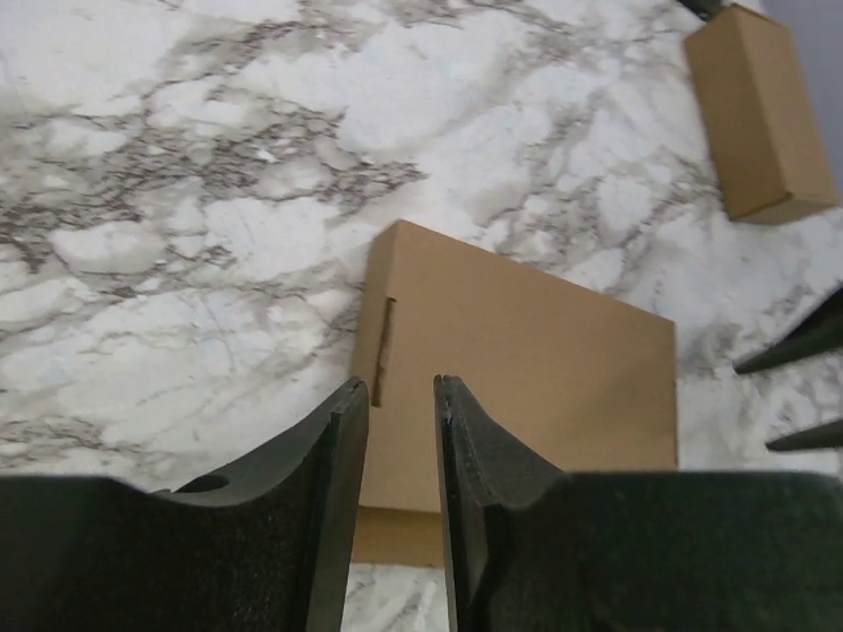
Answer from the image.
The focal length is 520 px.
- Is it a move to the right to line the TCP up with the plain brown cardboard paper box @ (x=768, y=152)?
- Yes
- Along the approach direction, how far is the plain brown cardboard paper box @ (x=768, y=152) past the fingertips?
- Roughly 11.7 in ahead of the tips.
